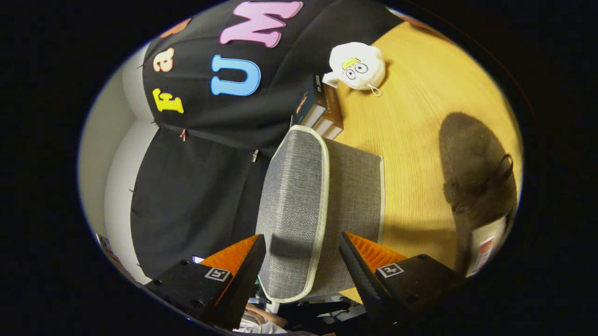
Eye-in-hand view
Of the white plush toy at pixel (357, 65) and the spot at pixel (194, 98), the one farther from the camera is the spot at pixel (194, 98).
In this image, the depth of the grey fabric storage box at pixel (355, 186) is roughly 213 mm.
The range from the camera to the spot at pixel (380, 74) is 235 mm.
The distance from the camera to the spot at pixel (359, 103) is 357 mm.
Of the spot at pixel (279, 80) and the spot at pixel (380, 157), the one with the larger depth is the spot at pixel (279, 80).
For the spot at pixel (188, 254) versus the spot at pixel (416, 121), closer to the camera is the spot at pixel (416, 121).
